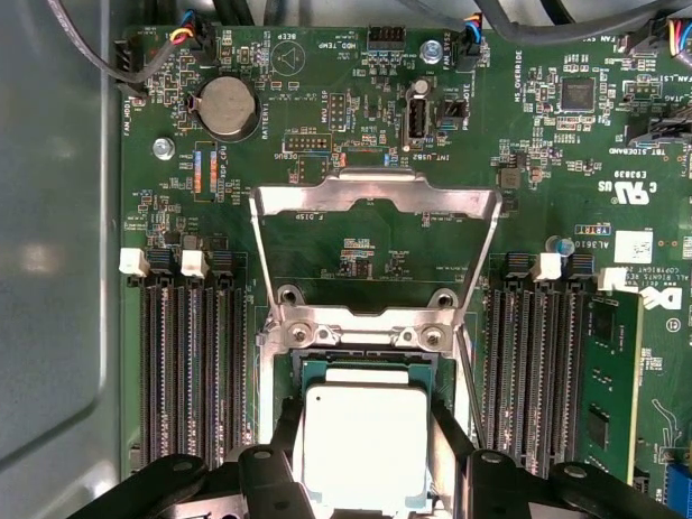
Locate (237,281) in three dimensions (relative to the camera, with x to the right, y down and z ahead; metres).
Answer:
(-0.039, 0.008, 0.159)

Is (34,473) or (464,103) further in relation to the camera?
(464,103)

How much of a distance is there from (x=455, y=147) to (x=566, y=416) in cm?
10.4

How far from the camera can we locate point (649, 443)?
162 millimetres

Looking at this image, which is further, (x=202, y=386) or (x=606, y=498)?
(x=202, y=386)

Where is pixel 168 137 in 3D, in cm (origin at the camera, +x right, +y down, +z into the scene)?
(-6.5, -4.5, 16.2)

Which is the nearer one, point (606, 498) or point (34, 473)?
point (606, 498)

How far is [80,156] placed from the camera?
0.143m

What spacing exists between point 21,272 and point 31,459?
0.174 feet

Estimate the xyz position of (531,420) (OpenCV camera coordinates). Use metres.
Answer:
(0.067, 0.058, 0.159)

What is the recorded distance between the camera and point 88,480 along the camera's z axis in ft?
0.491

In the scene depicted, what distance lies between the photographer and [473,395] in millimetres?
160

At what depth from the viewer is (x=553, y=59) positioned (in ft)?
0.519

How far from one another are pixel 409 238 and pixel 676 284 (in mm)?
98

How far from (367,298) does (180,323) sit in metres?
0.069

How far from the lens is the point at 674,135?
15.1 cm

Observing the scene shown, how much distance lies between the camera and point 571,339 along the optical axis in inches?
6.13

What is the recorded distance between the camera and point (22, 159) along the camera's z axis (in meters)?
0.118

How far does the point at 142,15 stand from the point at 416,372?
0.560 ft

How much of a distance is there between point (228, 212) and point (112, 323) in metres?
0.058

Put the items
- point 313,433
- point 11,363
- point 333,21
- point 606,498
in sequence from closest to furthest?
point 606,498 < point 11,363 < point 313,433 < point 333,21

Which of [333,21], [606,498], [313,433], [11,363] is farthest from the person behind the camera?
[333,21]

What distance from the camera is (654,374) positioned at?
161 millimetres
